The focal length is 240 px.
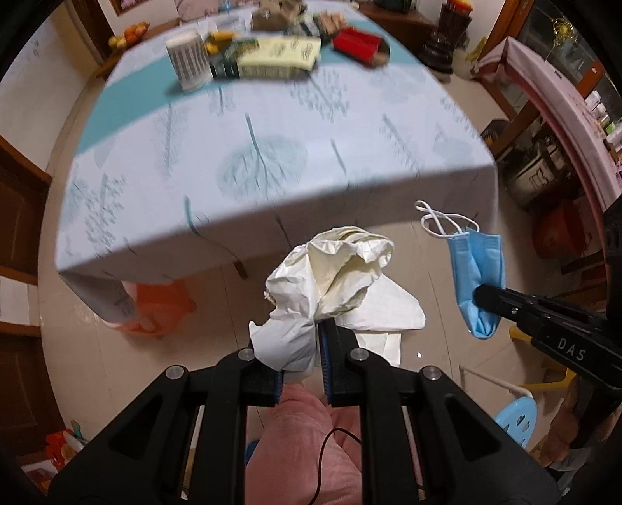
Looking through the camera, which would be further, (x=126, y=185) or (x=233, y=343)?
(x=233, y=343)

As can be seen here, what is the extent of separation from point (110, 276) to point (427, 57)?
6.959 feet

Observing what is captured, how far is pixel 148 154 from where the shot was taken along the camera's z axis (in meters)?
0.270

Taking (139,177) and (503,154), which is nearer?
(139,177)

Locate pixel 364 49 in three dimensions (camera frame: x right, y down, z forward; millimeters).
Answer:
(104, -341, 309)

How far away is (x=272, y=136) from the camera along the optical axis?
27.3 centimetres

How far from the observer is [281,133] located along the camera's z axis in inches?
10.81

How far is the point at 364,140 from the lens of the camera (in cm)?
27.4

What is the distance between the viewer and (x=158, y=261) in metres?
0.272

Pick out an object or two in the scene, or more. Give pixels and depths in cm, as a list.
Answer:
- tiled floor (218, 330): 89.8 cm
- red box (358, 45): 31.1 cm
- crumpled white paper (334, 280): 10.9 cm
- yellow-green box (280, 58): 29.7 cm
- patterned cup (189, 58): 24.7 cm
- table (272, 155): 26.5 cm

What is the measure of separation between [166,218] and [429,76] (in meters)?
0.506

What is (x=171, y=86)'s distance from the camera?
1.036 ft

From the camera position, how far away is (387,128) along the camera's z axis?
0.282 meters

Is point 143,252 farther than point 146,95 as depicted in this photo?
No

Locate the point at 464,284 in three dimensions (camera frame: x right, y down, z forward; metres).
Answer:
(0.141, 0.036, 0.178)

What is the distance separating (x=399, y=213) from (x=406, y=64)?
317mm

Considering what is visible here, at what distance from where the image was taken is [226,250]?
29.4cm

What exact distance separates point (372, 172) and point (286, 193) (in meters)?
0.101
